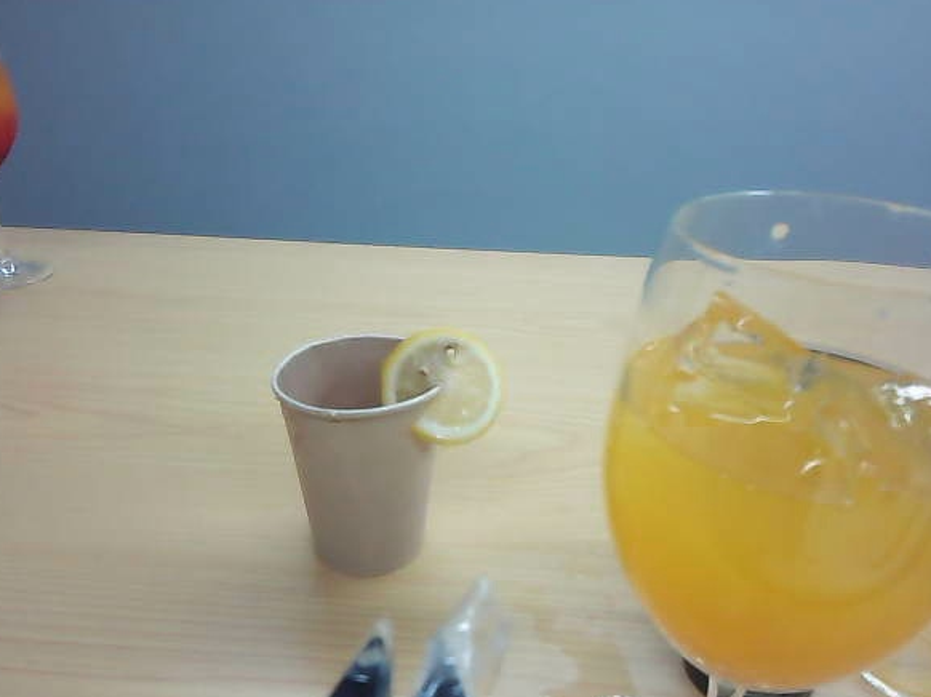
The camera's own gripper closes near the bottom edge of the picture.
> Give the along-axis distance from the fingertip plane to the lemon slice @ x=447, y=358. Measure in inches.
about 8.2 inches
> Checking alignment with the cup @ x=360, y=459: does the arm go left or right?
left
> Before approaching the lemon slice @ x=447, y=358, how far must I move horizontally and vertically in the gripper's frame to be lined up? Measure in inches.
left 0.2 inches and down 2.5 inches
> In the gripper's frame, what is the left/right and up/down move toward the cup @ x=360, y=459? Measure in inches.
left 1.6 inches and down 3.7 inches
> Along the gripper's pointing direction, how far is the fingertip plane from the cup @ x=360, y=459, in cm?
about 17.7 centimeters
